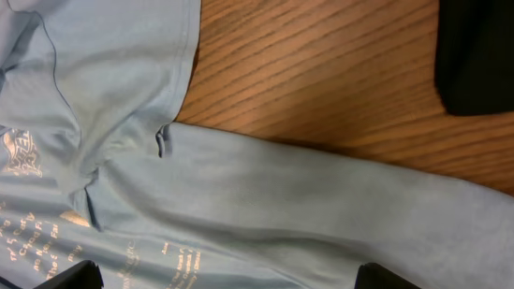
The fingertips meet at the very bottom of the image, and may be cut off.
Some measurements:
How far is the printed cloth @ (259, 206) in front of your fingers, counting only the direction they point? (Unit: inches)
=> 6.4 in
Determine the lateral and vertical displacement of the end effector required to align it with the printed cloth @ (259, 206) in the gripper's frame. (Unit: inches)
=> 1.1 in right, then 2.9 in down
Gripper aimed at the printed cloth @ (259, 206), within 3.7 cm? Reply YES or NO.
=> NO
